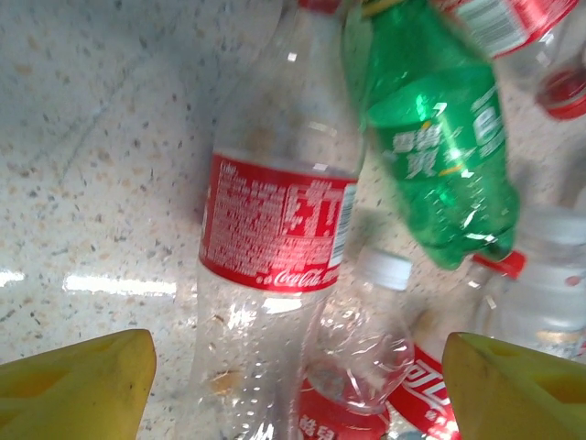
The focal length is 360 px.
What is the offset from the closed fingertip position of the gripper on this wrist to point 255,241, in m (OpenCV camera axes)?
(-0.015, -0.026, 0.033)

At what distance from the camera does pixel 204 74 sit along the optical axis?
157mm

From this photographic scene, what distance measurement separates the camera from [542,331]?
0.240 meters

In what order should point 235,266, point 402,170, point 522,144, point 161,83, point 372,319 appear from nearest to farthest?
point 235,266 → point 161,83 → point 402,170 → point 372,319 → point 522,144

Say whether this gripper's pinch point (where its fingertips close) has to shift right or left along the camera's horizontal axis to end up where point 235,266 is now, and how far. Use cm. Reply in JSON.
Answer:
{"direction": "left", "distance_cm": 2.2}

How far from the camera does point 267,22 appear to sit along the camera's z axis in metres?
0.162

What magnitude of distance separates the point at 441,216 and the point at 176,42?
15.0 cm

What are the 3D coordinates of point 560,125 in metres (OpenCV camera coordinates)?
(0.209, -0.073, 0.275)

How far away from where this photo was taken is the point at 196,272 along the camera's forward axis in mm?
181

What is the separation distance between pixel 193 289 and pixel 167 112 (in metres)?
0.087

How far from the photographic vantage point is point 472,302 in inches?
11.37

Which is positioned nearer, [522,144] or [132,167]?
[132,167]

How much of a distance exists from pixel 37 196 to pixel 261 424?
164 mm

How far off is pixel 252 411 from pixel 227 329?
5.9 centimetres

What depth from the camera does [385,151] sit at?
175mm

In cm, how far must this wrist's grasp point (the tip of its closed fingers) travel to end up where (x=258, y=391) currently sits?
11.9

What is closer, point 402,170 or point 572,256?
point 402,170

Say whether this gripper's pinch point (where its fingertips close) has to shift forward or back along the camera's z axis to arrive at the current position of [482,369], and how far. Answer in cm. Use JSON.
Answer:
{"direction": "back", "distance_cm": 1.8}

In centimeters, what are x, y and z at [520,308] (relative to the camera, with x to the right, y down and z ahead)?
(15.9, 6.2, 24.6)

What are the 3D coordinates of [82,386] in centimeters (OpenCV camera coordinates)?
(-3.8, 3.0, 6.4)

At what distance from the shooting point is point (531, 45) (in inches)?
7.60

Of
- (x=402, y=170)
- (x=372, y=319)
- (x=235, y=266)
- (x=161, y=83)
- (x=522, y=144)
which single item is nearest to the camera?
(x=235, y=266)

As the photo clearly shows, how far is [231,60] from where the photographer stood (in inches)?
6.30

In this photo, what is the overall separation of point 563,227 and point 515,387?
0.220 m

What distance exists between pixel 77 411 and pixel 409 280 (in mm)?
224

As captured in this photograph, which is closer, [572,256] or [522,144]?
[572,256]

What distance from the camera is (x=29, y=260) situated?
14.8cm
